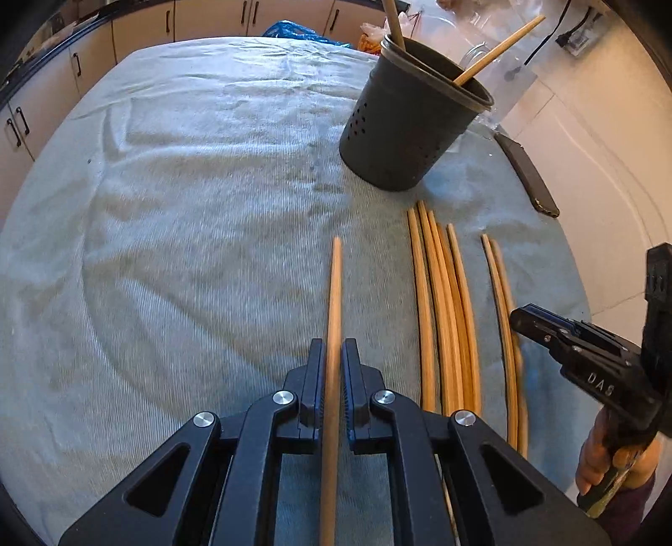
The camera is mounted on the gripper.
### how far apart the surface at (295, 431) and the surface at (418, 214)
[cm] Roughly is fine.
approximately 17 cm

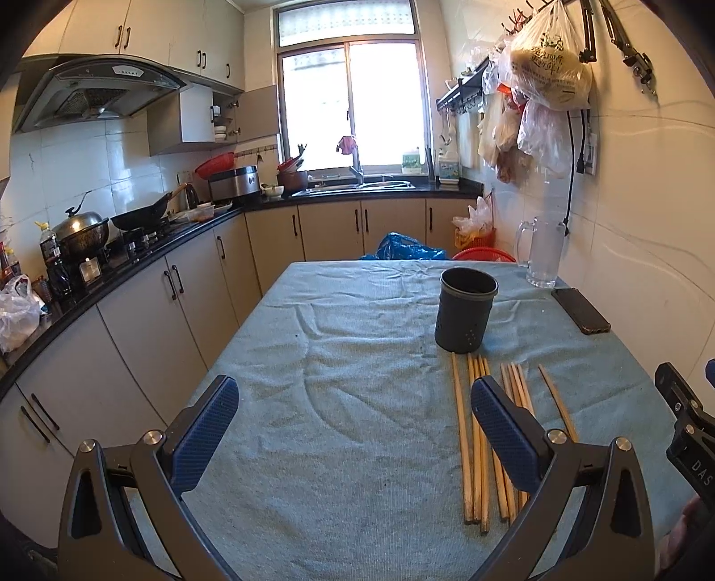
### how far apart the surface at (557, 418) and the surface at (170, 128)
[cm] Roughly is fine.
approximately 196 cm

